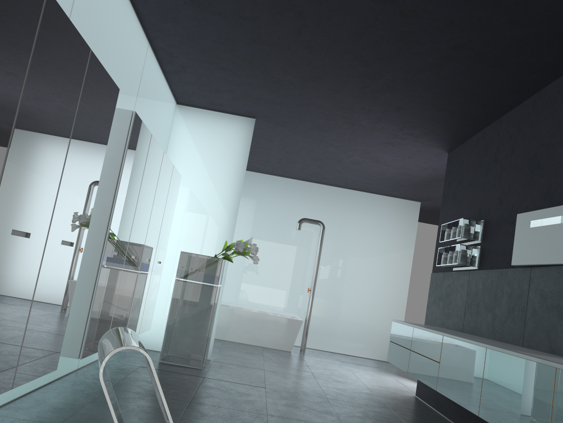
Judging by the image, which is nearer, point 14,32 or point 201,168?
point 14,32

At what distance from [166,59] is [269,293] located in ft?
20.9

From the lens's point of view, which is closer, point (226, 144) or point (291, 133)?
point (226, 144)

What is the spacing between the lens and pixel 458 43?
475 centimetres

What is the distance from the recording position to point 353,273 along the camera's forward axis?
37.6ft

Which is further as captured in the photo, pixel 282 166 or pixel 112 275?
pixel 282 166

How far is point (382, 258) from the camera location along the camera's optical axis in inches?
454

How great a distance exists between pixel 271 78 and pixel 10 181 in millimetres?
4198

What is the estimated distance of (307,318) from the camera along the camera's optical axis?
10516 mm

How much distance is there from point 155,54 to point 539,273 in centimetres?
495

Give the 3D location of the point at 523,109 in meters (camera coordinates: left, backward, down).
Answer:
(-2.75, -5.69, -1.16)

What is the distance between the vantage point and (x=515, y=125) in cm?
580

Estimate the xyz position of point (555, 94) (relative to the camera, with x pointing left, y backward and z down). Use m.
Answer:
(-2.77, -5.06, -1.18)

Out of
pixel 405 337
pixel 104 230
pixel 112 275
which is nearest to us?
pixel 104 230

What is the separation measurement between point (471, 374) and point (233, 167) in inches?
189

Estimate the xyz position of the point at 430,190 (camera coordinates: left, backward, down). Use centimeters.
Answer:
(-316, -1056, -44)

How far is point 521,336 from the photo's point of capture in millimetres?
4786

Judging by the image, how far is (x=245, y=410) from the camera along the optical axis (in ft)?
16.0

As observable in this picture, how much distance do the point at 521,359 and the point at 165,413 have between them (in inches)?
95.6

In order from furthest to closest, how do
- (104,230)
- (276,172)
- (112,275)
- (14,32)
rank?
(276,172), (112,275), (104,230), (14,32)

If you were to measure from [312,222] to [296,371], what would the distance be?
3.87 metres

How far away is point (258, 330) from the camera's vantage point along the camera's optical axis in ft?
32.9

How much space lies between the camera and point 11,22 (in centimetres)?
236
